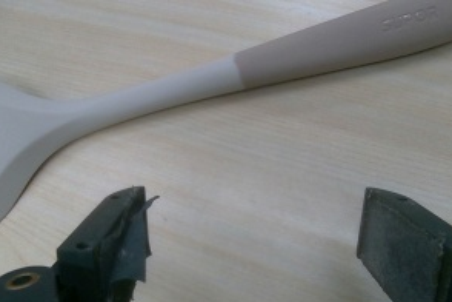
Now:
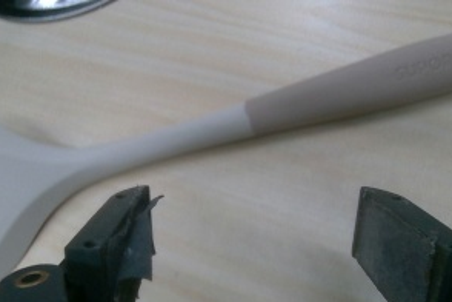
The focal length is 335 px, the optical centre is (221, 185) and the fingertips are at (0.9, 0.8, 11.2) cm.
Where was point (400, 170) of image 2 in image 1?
[387, 120]
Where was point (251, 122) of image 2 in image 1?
[241, 74]
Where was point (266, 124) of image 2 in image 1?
[256, 76]
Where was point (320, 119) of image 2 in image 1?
[308, 70]
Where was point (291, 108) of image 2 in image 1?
[279, 58]
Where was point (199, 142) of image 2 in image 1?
[189, 95]
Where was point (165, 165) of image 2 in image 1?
[155, 118]
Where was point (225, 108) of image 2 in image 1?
[214, 62]
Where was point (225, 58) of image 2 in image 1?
[212, 17]
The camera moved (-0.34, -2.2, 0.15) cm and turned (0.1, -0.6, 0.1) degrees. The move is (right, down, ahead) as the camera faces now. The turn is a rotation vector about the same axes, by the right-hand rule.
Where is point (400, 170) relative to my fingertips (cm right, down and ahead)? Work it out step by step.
Match in image 1: (387, 120)
Lens distortion: small
Corrected for the turn = (387, 120) rotated by (-0.1, 0.6, -0.1) degrees = (391, 120)
Disparity in y = 120 - 170 = -50 px
Pixels from centre = 120 - 185 = -65 px
Depth = (focal length * move down - pixels from centre * move ahead) / disparity = (335 * (-2.2) - (-65) * 0.15) / (-50) = (-737 - (-9.75)) / (-50) = -727.25 / (-50) = 14.5 cm
Right of the camera = (x - centre x) * depth / focal length = (400 - 221) * 14.5 / 335 = 7.7 cm
Down from the camera = (y - centre y) * depth / focal length = (170 - 185) * 14.5 / 335 = -0.6 cm
From the fingertips = (right, down, depth) - fingertips = (7.7, -0.6, 14.5) - (0.9, 0.8, 11.2) = (6.8, -1.4, 3.3) cm
Between the fingers? no
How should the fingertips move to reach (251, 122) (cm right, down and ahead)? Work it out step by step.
Match in image 1: (241, 74)
Lens distortion: small
Corrected for the turn = (241, 74) rotated by (-0.1, 0.6, -0.1) degrees = (244, 75)
Disparity in y = 75 - 122 = -47 px
Pixels from centre = 75 - 185 = -110 px
Depth = (focal length * move down - pixels from centre * move ahead) / disparity = (335 * (-2.2) - (-110) * 0.15) / (-47) = (-737 - (-16.5)) / (-47) = -720.5 / (-47) = 15.3 cm
Right of the camera = (x - centre x) * depth / focal length = (251 - 221) * 15.3 / 335 = 1.4 cm
Down from the camera = (y - centre y) * depth / focal length = (122 - 185) * 15.3 / 335 = -2.9 cm
From the fingertips = (right, down, depth) - fingertips = (1.4, -2.9, 15.3) - (0.9, 0.8, 11.2) = (0.5, -3.7, 4.1) cm
Between the fingers? no
